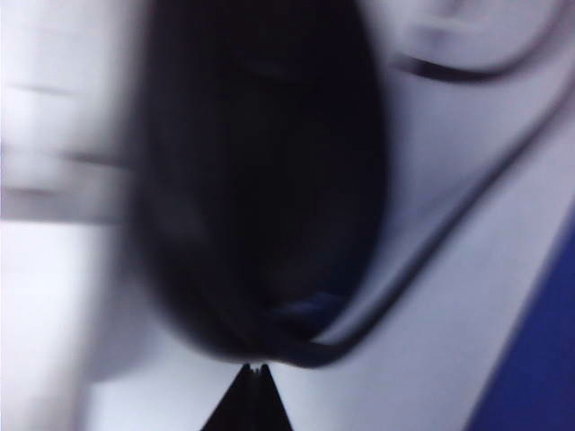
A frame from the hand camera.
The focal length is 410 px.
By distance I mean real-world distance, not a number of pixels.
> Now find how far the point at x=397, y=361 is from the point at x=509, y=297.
The point at x=509, y=297 and the point at x=397, y=361 sit about 90 mm from each other.
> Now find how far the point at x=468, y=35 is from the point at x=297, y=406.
The point at x=297, y=406 and the point at x=468, y=35 sit about 214 mm from each other.
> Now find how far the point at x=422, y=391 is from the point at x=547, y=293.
The point at x=547, y=293 and the point at x=422, y=391 sit about 105 mm from each other.
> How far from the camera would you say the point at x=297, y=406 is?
Looking through the camera, the point at x=297, y=406 is about 228 mm away.
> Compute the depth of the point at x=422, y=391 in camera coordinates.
The photo places the point at x=422, y=391 at a depth of 263 mm.
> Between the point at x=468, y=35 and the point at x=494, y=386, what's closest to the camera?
From the camera's viewpoint, the closer of the point at x=468, y=35 and the point at x=494, y=386 is the point at x=468, y=35.
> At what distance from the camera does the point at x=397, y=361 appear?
The point at x=397, y=361 sits 248 mm from the camera.
